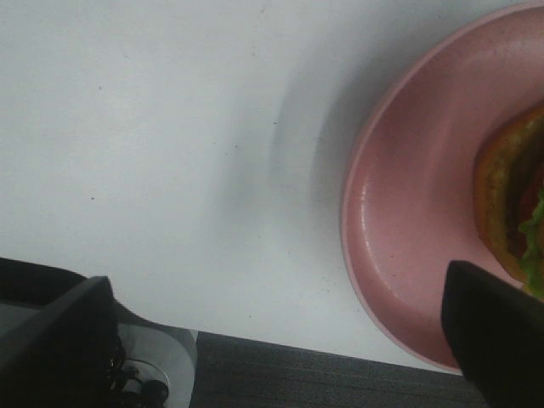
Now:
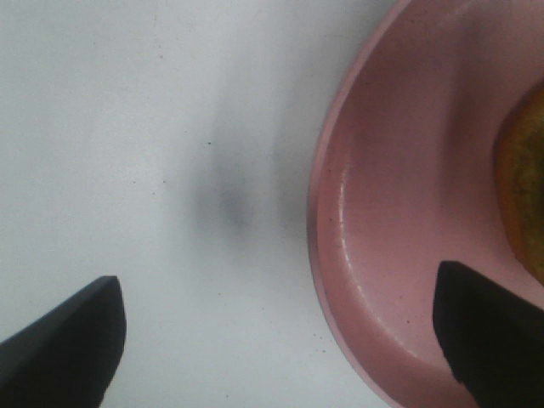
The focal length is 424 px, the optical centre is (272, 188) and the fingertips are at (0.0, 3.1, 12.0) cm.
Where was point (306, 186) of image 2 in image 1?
[341, 167]
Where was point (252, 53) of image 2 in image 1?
[319, 63]
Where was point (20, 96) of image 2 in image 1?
[142, 67]
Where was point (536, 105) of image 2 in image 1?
[512, 128]
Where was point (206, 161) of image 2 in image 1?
[268, 135]
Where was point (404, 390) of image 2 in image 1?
[387, 320]
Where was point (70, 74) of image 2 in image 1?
[183, 56]
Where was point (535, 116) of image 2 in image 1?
[509, 137]
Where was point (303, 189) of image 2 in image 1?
[338, 167]
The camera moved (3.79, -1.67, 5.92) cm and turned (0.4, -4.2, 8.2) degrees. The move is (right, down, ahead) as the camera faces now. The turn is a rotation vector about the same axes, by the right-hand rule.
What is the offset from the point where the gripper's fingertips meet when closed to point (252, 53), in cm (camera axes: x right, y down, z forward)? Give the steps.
Same point in image 1: (319, 63)
Lens distortion: small
With the camera's turn undone = (319, 63) rotated by (-0.4, 4.2, -8.2) degrees = (332, 57)
Shift in x = 332 - 252 = 80 px
Pixels from centre = 332 - 272 = 60 px
Depth = (focal length * move right - pixels from centre * move ahead) / shift = (424 * 3.79 - 60 * 5.92) / 80 = (1606.96 - 355.2) / 80 = 1251.76 / 80 = 15.6 cm
Right of the camera = (x - centre x) * depth / focal length = (252 - 272) * 15.6 / 424 = -0.7 cm
Down from the camera = (y - centre y) * depth / focal length = (53 - 188) * 15.6 / 424 = -5.0 cm
Offset = (right, down, depth) - fingertips = (-0.7, -5.0, 15.6) - (0.0, 3.1, 12.0) = (-0.7, -8.1, 3.6) cm
Is that point where the fingertips would close? no
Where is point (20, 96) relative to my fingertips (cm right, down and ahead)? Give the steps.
Same point in image 1: (142, 67)
Lens distortion: small
With the camera's turn undone = (142, 67) rotated by (-0.4, 4.2, -8.2) degrees = (160, 90)
Shift in x = 160 - 20 = 140 px
Pixels from centre = 160 - 272 = -112 px
Depth = (focal length * move right - pixels from centre * move ahead) / shift = (424 * 3.79 - (-112) * 5.92) / 140 = (1606.96 - (-663.04)) / 140 = 2270 / 140 = 16.2 cm
Right of the camera = (x - centre x) * depth / focal length = (20 - 272) * 16.2 / 424 = -9.6 cm
Down from the camera = (y - centre y) * depth / focal length = (96 - 188) * 16.2 / 424 = -3.5 cm
Offset = (right, down, depth) - fingertips = (-9.6, -3.5, 16.2) - (0.0, 3.1, 12.0) = (-9.6, -6.6, 4.2) cm
Is that point where the fingertips would close? no
